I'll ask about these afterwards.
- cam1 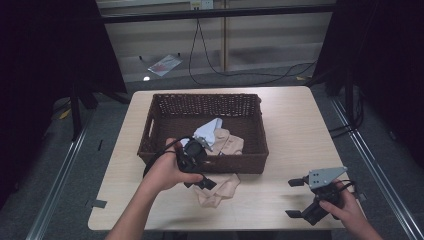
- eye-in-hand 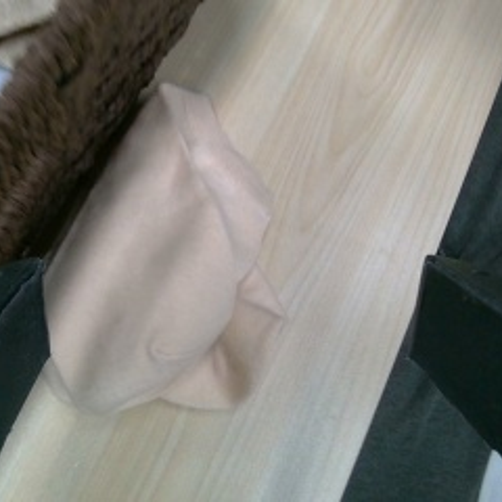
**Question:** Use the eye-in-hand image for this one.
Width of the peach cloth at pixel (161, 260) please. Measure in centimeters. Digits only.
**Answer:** 9.0

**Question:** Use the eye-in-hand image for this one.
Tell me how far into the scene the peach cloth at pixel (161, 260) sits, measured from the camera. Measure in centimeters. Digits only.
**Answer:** 20.3

